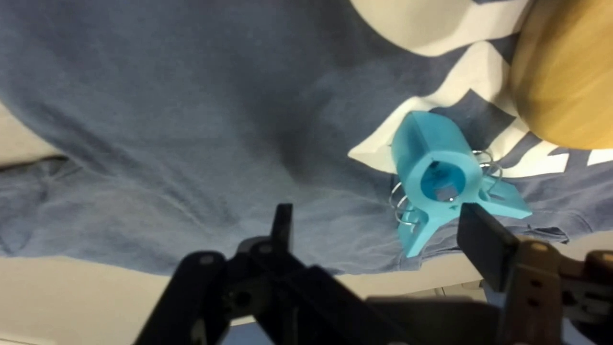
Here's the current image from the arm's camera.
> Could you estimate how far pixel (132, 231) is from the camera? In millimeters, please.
It's 199mm away.
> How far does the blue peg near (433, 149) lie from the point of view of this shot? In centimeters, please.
Somewhere near 14.1cm.
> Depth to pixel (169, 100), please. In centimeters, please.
12.8cm or so.
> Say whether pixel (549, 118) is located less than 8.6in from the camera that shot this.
Yep.
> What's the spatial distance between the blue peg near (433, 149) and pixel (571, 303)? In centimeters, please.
About 6.8cm apart.
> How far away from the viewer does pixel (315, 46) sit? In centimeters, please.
Close to 11.7cm.
